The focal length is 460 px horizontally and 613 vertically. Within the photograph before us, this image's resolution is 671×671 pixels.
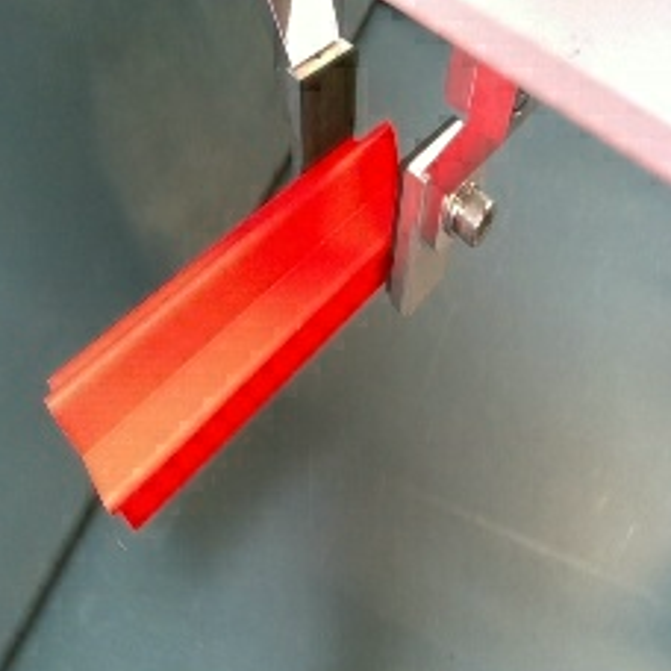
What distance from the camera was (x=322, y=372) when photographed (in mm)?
186

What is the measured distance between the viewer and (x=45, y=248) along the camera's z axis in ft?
0.509

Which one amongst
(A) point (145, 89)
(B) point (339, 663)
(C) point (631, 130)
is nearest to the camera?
(C) point (631, 130)

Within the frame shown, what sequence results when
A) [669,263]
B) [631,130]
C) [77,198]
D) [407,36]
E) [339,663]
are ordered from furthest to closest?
[407,36]
[669,263]
[77,198]
[339,663]
[631,130]

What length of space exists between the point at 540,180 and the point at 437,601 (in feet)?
0.553

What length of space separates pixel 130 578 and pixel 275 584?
48 mm

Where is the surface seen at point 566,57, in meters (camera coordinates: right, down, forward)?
(0.032, -0.029, 0.063)

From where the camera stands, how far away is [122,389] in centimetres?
10.8

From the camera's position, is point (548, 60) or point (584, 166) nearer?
point (548, 60)

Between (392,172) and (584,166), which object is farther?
(584,166)

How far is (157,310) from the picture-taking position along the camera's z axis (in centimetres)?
11.0

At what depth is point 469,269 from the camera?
209mm

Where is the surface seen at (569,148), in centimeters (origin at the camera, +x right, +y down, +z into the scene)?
(12.7, -7.6, 24.7)

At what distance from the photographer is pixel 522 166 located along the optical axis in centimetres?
24.1

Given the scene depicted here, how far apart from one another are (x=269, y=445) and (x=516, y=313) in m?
0.112

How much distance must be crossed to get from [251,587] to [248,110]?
16.1cm

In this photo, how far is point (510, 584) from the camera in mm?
148

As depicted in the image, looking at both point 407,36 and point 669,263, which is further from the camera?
point 407,36

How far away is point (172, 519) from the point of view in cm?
16.0

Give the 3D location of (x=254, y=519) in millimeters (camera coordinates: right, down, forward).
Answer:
(-28, 48, 160)

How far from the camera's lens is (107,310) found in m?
0.167

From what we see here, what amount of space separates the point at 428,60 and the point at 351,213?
0.604 ft
